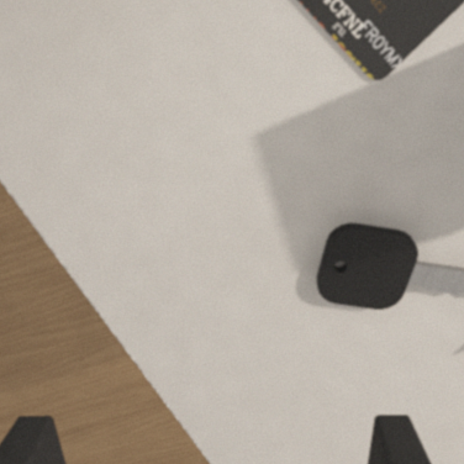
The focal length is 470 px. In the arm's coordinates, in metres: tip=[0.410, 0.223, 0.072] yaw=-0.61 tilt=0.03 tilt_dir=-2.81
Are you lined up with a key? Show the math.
Key: pixel (391, 269)
Where the gripper would land: (231, 308)
Offset right in the image ≈ 0.048 m
Offset up in the image ≈ 0.017 m
Image right, in the arm's axes = (cos(yaw), sin(yaw)) = (cos(-0.61), sin(-0.61)) = (0.820, -0.573)
Image up, in the arm's axes = (-sin(yaw), cos(yaw)) = (0.573, 0.820)
Move = offset right * image right + offset up * image up = 0.048 * (0.820, -0.573) + 0.017 * (0.573, 0.820) = (0.049, -0.014) m
Target = tip + move = (0.410, 0.223) + (0.049, -0.014) = (0.459, 0.209) m
Length of the move = sqrt(0.049^2 + (-0.014)^2) = 0.051 m
Lined up (within 0.02 m)? 0.051 >= 0.02, so no
